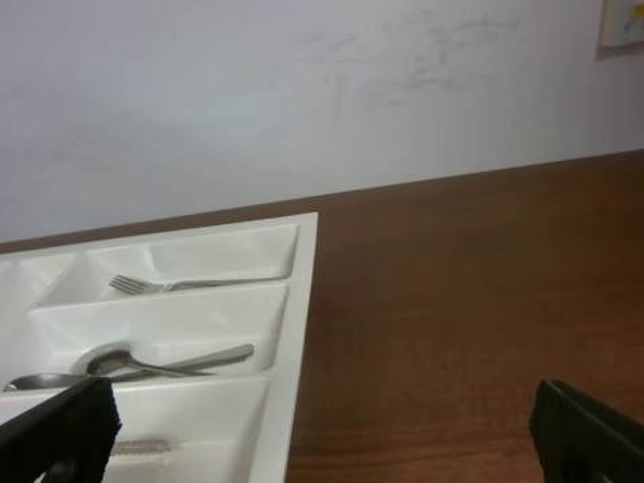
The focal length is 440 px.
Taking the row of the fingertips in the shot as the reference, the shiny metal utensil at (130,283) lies above it.
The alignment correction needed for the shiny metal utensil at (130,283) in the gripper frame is 213 mm left and 174 mm down.
